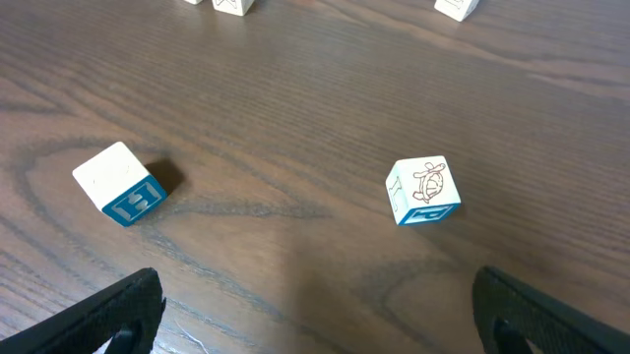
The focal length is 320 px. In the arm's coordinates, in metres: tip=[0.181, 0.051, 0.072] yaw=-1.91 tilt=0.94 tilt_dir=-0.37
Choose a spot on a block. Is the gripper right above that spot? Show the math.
Block: at (125, 192)
Where the gripper would land: (305, 320)
Error right in the image ≈ -0.097 m
Error up in the image ≈ 0.058 m
Image right, in the arm's axes = (cos(yaw), sin(yaw)) = (cos(-1.91), sin(-1.91)) = (-0.333, -0.943)
Image up, in the arm's axes = (-sin(yaw), cos(yaw)) = (0.943, -0.333)
Move = error right · image right + error up · image up = -0.097 · (-0.333, -0.943) + 0.058 · (0.943, -0.333) = (0.087, 0.072) m
New position = tip + move = (0.181, 0.051) + (0.087, 0.072) = (0.268, 0.123) m
Distance to move = √(0.087² + 0.072²) = 0.113 m
Lined up (within 0.02 m)? 0.113 ≥ 0.02, so no
